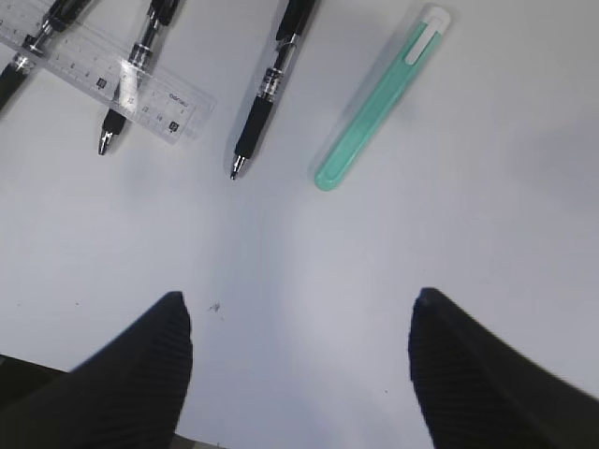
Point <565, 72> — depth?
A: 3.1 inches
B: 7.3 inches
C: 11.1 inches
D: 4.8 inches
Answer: C
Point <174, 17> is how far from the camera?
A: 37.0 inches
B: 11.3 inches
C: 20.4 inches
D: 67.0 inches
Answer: B
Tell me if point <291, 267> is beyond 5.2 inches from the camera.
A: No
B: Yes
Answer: B
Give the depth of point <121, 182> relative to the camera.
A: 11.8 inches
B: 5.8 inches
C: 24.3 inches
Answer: A
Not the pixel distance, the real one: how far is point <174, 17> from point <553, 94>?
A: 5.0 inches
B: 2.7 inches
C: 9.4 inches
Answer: C
